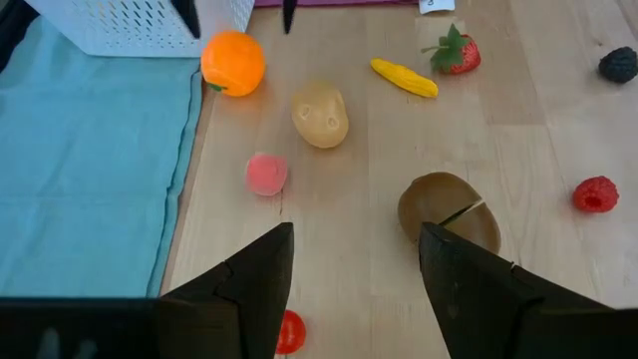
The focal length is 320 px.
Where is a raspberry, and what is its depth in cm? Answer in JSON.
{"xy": [595, 194], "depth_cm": 21.0}
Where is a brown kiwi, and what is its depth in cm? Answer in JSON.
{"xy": [449, 210], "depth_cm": 18.7}
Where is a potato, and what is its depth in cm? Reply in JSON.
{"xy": [319, 115], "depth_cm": 23.7}
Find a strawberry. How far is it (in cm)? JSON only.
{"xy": [454, 54], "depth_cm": 26.1}
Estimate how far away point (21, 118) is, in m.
0.299
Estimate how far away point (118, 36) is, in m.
0.296
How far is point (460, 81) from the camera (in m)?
0.278
